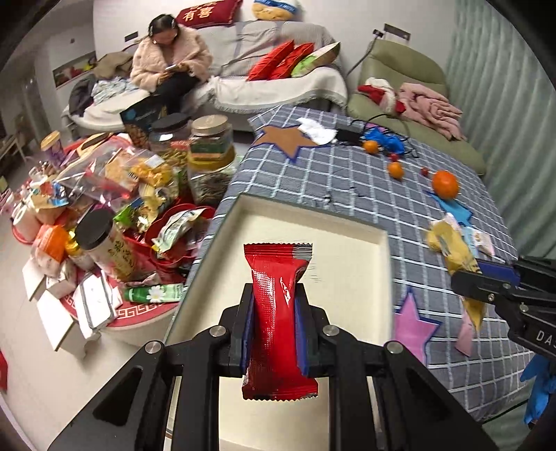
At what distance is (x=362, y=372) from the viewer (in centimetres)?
5.4

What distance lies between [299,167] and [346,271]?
219 mm

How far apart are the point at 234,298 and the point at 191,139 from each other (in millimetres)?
318

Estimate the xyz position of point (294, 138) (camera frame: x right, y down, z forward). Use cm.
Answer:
(4.8, -22.1, 44.6)

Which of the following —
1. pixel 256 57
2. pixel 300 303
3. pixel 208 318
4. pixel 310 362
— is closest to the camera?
pixel 310 362

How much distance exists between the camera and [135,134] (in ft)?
1.849

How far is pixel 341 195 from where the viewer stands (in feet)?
1.106

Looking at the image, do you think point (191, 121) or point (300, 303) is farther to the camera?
point (191, 121)

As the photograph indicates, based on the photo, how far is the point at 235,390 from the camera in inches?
6.35

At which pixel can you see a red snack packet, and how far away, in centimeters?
(276,312), 9.9 centimeters

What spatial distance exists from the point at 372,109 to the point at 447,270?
0.987m

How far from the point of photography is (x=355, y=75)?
1.213m

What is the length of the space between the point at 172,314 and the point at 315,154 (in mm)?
442

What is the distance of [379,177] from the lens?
1.266ft

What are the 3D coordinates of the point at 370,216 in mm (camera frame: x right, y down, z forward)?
(155, -33, 316)

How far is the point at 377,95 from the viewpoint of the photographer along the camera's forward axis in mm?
891

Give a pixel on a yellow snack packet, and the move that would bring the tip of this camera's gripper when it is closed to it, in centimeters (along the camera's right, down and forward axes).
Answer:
(455,253), offset (29.5, -0.7, 12.1)

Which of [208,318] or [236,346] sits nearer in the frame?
[236,346]

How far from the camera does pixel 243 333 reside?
7.8 centimetres
